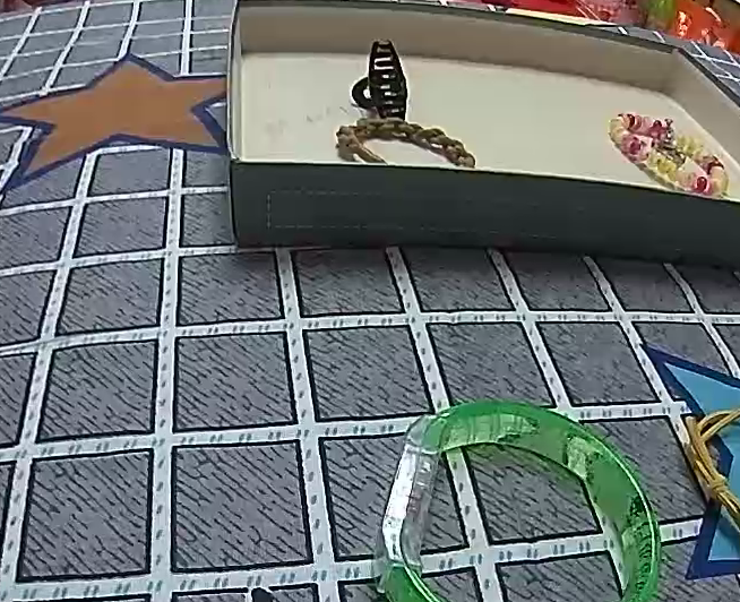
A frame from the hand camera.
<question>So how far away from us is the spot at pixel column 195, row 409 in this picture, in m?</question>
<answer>0.190 meters</answer>
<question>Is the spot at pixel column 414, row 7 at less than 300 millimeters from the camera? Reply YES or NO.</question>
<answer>NO</answer>
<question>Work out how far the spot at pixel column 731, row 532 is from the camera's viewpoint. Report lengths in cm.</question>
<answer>17.8 centimeters</answer>
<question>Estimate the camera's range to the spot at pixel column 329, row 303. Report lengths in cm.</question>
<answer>22.9 centimeters</answer>
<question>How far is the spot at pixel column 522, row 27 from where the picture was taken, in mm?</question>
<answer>413 millimeters</answer>
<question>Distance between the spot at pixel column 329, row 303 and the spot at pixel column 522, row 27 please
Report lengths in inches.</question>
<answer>10.9 inches</answer>
